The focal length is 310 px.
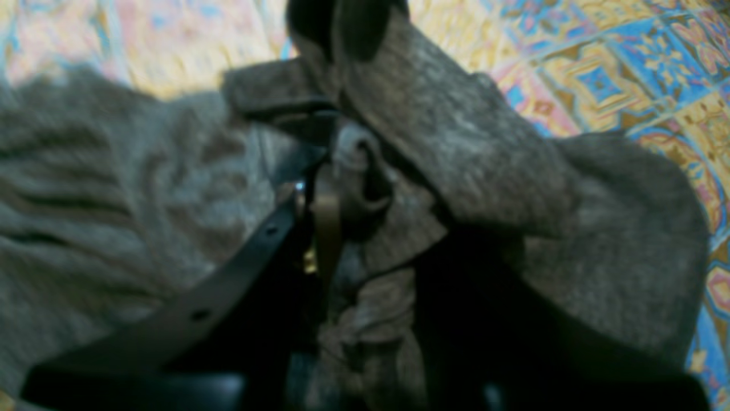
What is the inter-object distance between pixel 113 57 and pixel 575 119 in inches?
11.92

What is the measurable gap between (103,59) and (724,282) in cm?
40.2

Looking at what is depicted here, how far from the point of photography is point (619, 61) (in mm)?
246

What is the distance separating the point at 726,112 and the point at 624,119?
102mm

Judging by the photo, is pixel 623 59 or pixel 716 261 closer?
pixel 716 261

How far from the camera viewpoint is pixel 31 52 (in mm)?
183

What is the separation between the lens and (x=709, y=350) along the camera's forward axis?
6.73 inches

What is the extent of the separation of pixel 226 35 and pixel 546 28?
243 mm

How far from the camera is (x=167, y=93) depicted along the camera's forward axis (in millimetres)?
186

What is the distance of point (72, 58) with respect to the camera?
18.5 centimetres

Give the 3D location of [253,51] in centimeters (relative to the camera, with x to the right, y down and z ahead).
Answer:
(-7.3, -10.2, 20.5)

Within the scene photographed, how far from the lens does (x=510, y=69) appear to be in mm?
226

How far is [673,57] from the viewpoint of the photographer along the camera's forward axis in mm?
258

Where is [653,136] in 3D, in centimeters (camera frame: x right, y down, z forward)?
(20.7, -5.0, 22.1)

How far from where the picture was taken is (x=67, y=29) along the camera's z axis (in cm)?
19.2

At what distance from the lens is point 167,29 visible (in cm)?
20.2

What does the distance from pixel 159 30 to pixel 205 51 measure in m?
0.034

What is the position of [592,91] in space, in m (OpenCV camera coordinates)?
(0.168, -0.085, 0.229)

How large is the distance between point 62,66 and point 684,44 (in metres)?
0.468
